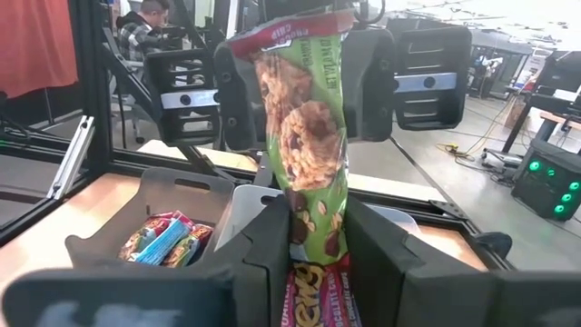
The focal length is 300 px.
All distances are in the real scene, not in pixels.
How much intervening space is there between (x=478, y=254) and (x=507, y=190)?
3.298 metres

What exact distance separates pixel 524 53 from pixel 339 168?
16.361ft

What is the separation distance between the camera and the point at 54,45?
2.317 m

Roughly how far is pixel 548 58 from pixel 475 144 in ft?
4.164

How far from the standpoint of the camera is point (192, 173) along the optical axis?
0.466 meters

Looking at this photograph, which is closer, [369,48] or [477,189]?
[369,48]

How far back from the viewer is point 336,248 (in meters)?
0.089

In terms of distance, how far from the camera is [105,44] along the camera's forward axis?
47.3cm

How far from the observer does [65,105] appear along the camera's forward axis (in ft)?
8.562

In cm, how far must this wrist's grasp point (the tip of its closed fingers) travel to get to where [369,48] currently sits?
9.8

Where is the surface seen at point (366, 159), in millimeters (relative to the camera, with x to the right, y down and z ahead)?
(868, -44, 3338)

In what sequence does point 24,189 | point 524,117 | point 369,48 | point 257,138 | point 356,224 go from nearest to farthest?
1. point 356,224
2. point 369,48
3. point 257,138
4. point 24,189
5. point 524,117

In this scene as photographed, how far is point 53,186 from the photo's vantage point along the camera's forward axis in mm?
472

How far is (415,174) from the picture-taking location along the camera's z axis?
3132 mm

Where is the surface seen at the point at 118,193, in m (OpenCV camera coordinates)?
(-0.302, 0.054, 0.511)

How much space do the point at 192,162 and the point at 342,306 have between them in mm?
498

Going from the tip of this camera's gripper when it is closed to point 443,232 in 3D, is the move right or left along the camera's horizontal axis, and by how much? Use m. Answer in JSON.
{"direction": "right", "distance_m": 0.294}

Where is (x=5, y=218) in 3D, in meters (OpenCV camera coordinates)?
(-0.401, 0.078, 0.409)

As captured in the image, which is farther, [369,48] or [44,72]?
[44,72]

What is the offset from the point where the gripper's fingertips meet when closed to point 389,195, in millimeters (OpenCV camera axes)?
(208, 53, 531)

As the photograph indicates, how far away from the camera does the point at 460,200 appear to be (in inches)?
108.97

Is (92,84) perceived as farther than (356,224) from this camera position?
Yes

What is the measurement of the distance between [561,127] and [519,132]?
30.14 inches

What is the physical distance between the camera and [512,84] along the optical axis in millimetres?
3912

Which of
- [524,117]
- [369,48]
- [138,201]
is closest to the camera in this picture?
[369,48]

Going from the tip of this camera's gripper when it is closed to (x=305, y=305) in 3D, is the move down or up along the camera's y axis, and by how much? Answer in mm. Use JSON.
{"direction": "down", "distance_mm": 25}

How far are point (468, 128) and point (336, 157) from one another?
5.155m
